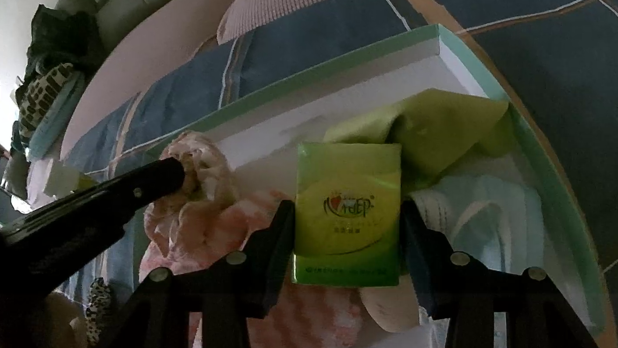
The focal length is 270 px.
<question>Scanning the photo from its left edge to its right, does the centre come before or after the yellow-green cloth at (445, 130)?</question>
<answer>Before.</answer>
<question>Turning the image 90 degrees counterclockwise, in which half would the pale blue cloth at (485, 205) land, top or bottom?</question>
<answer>Top.</answer>
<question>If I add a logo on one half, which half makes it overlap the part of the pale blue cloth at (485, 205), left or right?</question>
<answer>Right.</answer>
